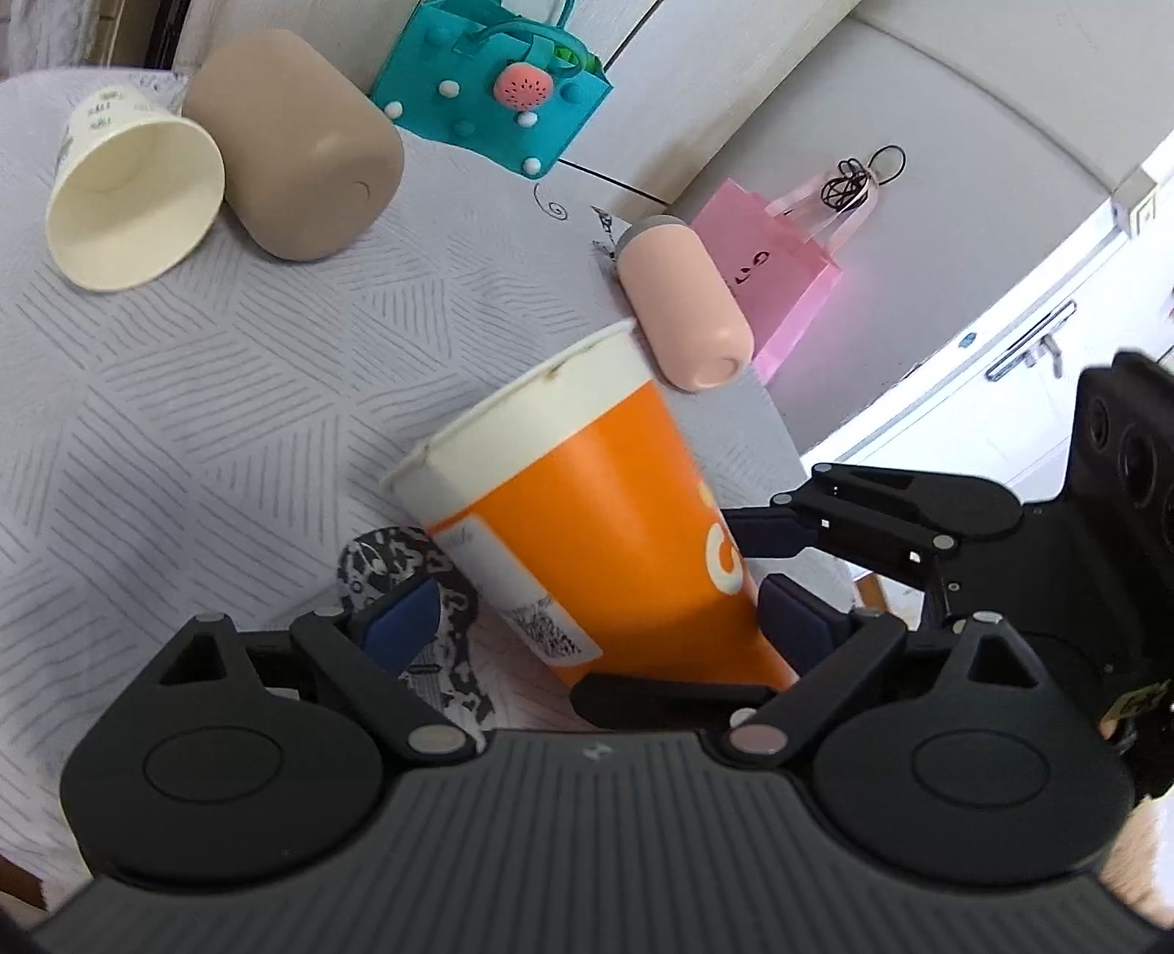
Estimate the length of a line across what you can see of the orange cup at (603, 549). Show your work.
Real span ≈ 6.4 cm
Edge pixels: (488, 603), (714, 499)
Span in the image = √((714 - 488)² + (603 - 499)²) = 249 px
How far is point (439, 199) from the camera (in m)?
0.285
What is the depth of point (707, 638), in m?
0.131
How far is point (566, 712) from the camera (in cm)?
16.3
